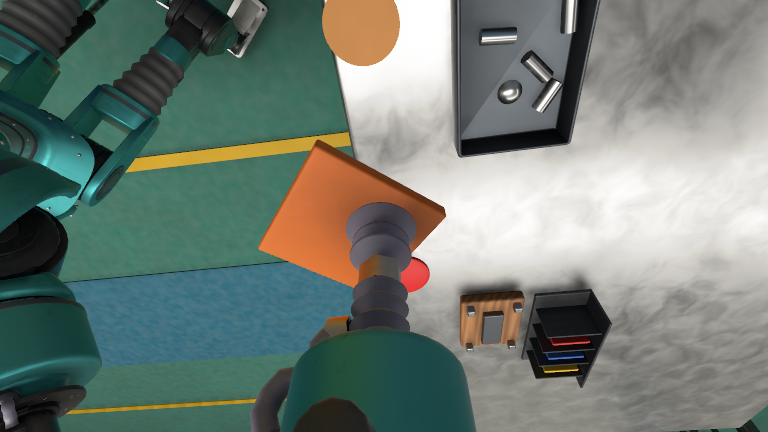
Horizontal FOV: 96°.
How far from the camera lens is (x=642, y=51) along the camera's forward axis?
379 mm

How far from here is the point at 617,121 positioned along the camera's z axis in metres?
0.43

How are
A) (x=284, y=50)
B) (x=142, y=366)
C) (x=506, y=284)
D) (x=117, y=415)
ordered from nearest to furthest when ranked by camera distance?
(x=506, y=284)
(x=284, y=50)
(x=142, y=366)
(x=117, y=415)

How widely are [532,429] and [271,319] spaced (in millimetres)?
1534

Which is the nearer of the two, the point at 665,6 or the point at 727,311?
the point at 665,6

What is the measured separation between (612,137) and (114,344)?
9.401ft

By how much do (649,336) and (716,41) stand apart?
1.924ft

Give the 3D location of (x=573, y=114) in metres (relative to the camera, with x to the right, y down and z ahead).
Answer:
(0.208, -0.112, 0.383)

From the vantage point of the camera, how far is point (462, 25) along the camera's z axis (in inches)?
14.18

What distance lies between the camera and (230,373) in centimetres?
249.7

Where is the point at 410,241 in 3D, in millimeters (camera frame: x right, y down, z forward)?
(9, 9, 125)

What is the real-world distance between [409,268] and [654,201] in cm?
37.3

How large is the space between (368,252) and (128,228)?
77.10 inches

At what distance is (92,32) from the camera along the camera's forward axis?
1133mm

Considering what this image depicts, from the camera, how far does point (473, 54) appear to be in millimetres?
378

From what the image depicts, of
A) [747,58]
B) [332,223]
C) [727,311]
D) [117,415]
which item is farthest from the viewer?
[117,415]

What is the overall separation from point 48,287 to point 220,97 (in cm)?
115.5

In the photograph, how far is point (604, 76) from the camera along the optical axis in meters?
0.40

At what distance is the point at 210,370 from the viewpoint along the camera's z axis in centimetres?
247.0

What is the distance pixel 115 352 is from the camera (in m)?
2.30

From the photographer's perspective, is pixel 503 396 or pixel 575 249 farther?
pixel 503 396

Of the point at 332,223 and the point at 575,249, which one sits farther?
the point at 575,249

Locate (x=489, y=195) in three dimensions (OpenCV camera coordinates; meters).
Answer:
(0.151, -0.029, 0.498)
